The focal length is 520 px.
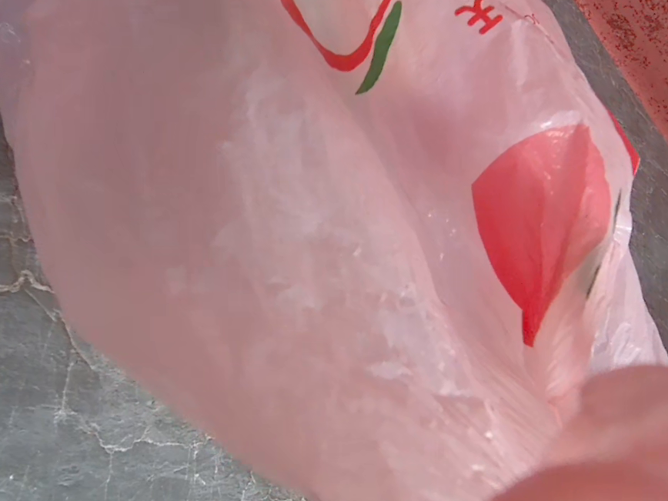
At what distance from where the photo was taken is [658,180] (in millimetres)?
647

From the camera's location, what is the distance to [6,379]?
200 mm

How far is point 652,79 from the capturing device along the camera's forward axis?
634mm

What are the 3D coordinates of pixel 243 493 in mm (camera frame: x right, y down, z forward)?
(-46, 114, 258)

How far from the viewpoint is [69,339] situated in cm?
21.5

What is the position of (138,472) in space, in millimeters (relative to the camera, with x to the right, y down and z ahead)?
(-87, 92, 227)

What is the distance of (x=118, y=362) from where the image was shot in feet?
0.68

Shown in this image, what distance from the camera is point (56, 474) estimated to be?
0.679 ft

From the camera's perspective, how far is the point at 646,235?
1.983 feet

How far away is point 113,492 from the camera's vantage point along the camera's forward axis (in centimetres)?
22.0

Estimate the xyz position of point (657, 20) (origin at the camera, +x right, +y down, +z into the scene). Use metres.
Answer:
(0.345, -0.229, 0.567)

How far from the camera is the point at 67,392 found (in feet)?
0.70

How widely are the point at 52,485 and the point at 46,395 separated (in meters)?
0.03
